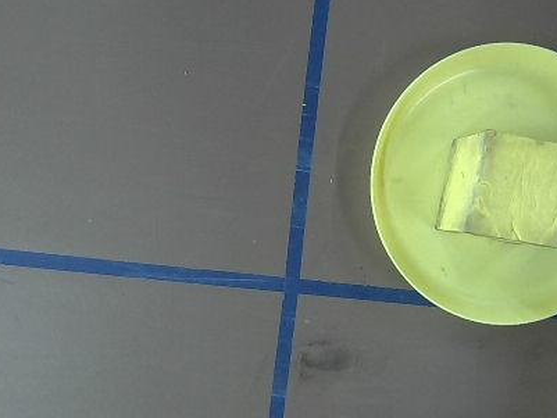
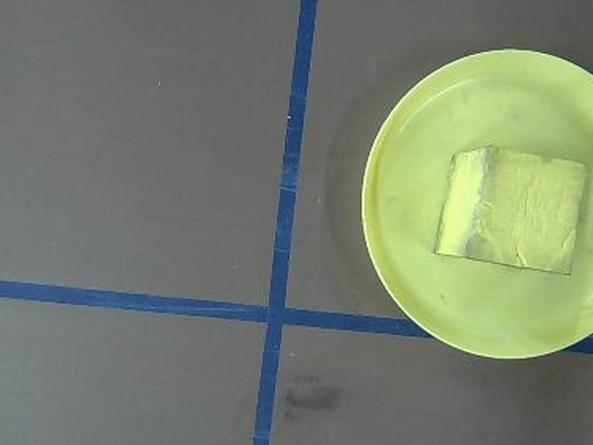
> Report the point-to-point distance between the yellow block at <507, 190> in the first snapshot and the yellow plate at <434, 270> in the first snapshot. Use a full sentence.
The Euclidean distance from the yellow block at <507, 190> in the first snapshot to the yellow plate at <434, 270> in the first snapshot measures 0.081 meters.
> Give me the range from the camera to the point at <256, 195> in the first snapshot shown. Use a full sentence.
Seen from the camera, the point at <256, 195> in the first snapshot shown lies at a depth of 0.424 meters.
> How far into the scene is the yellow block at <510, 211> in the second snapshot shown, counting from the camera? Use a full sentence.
Looking through the camera, the yellow block at <510, 211> in the second snapshot shown is about 0.391 meters away.
